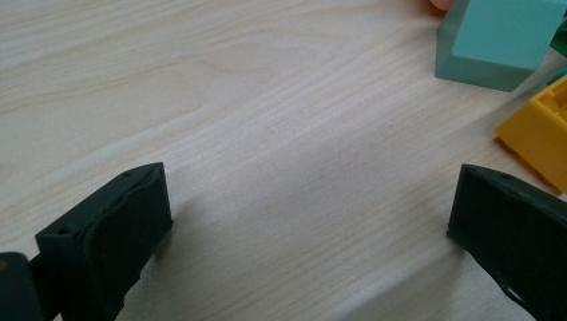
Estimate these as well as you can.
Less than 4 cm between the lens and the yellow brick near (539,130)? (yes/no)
no
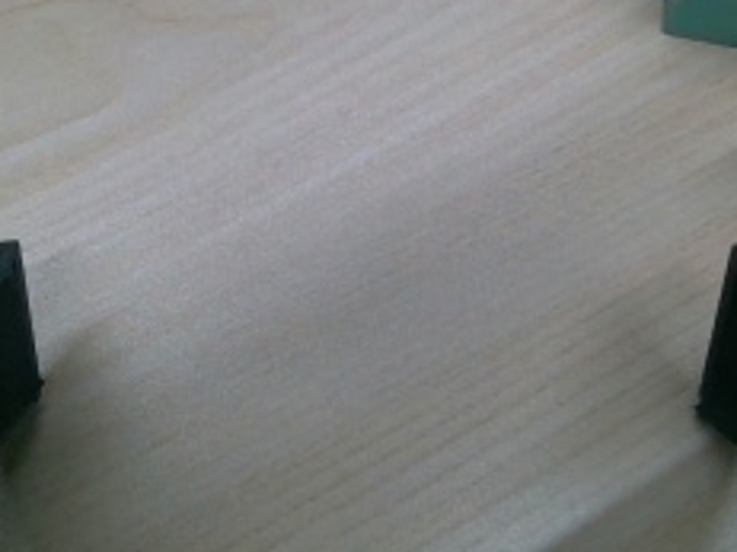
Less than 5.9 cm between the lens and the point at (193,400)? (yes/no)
no
